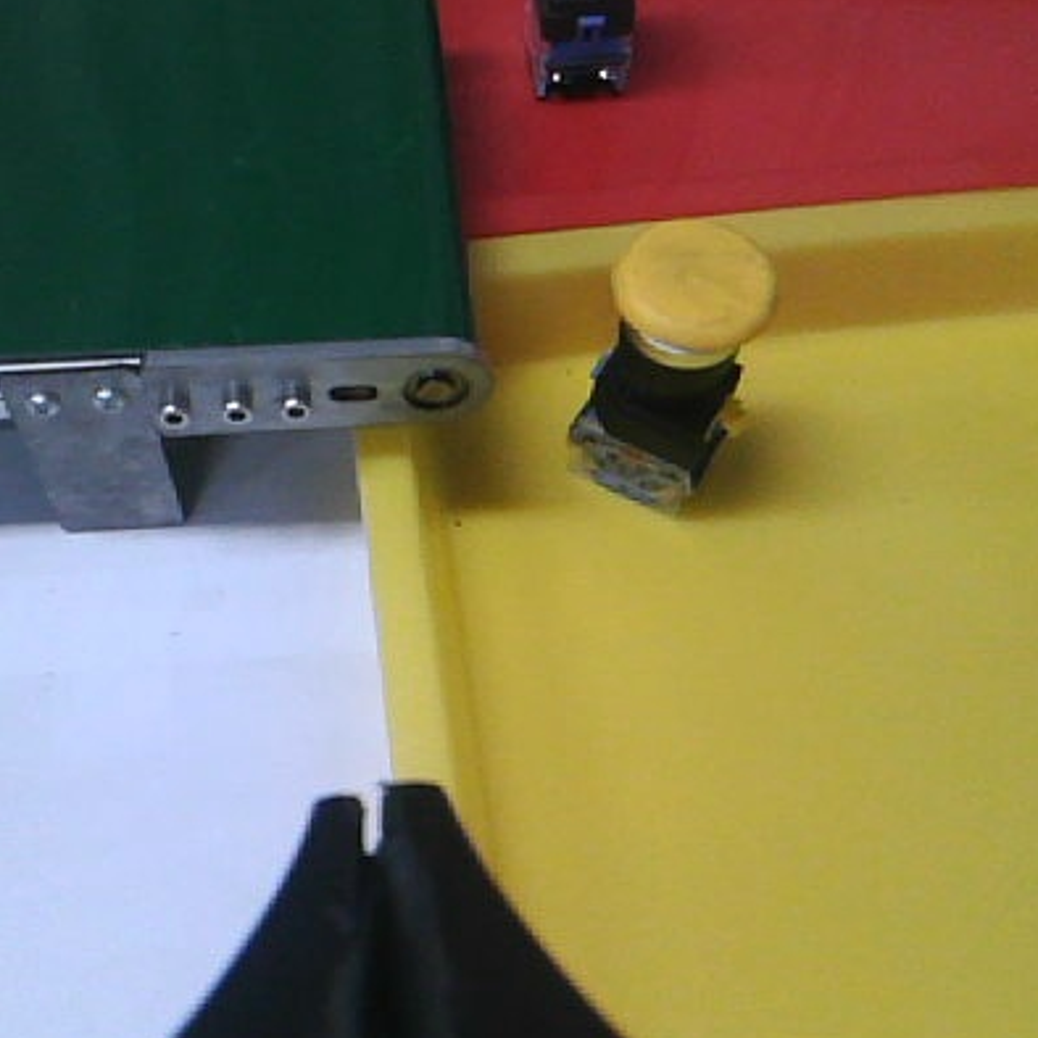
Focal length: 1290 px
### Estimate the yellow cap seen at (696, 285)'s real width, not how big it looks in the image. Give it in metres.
Around 0.035 metres

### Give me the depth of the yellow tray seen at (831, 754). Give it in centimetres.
Around 31.8 centimetres

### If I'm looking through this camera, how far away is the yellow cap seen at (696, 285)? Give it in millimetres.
Around 295 millimetres

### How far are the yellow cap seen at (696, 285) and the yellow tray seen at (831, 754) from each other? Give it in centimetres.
Around 11.9 centimetres

